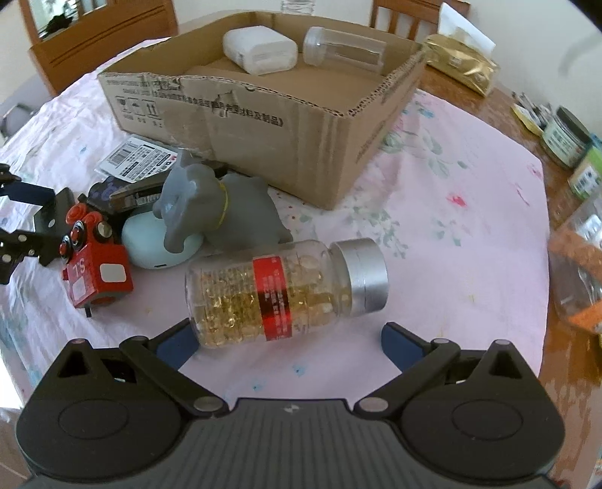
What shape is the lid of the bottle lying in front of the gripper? Round, like a short cylinder
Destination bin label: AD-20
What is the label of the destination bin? The destination bin is labelled AD-20.
Seen from the camera, which is farther off, the spot at (x=234, y=364) or the capsule bottle at (x=282, y=292)? Answer in JSON. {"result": "spot at (x=234, y=364)"}
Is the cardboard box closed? No, the cardboard box is open at the top.
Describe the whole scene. A gripper reaches over a wooden table partly covered by a pale floral cloth. Small toys and a bottle lie in front of an open box, with more household items along the right side. Wooden chairs stand behind the table.
